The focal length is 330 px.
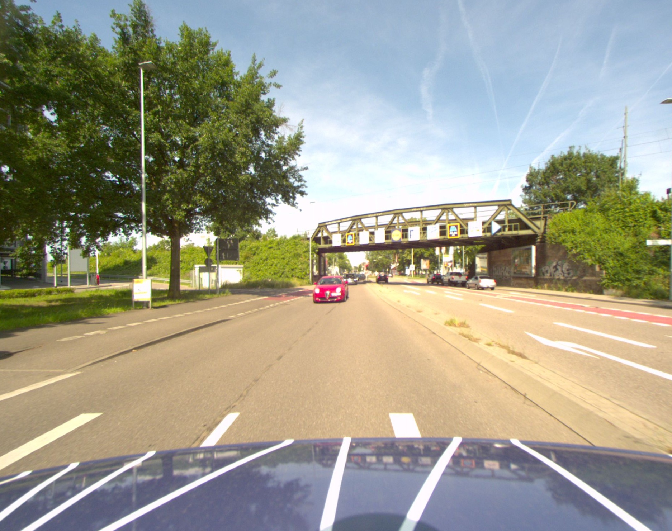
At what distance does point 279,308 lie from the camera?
1638 cm

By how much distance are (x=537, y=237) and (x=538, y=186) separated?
49.1 feet

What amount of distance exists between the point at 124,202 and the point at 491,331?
1669cm

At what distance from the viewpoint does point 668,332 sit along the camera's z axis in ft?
28.1

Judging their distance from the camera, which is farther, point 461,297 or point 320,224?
point 320,224

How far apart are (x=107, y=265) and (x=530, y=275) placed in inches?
3500

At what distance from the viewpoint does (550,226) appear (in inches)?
1054

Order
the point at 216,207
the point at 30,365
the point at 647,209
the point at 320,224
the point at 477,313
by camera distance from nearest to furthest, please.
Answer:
the point at 30,365, the point at 477,313, the point at 216,207, the point at 647,209, the point at 320,224

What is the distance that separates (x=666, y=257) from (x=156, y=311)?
92.7 feet

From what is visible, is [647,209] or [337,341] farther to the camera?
[647,209]

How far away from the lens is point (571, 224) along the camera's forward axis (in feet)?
84.5

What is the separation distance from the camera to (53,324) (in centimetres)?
1036

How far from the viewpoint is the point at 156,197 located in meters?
17.4

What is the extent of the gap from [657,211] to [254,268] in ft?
129

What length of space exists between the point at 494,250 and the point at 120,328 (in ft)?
122

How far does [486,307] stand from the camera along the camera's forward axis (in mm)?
14612

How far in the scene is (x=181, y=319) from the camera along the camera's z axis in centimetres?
1197

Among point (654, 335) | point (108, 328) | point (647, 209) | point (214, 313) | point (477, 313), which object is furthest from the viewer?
point (647, 209)

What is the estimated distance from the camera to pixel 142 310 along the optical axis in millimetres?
13926

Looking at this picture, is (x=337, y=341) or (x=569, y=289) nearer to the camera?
(x=337, y=341)

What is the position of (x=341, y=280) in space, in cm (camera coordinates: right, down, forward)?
(35, 86, 1831)

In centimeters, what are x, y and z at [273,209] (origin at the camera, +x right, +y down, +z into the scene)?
(-405, -367, 2172)

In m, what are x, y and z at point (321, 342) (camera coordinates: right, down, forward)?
(-0.33, 1.85, 7.73)
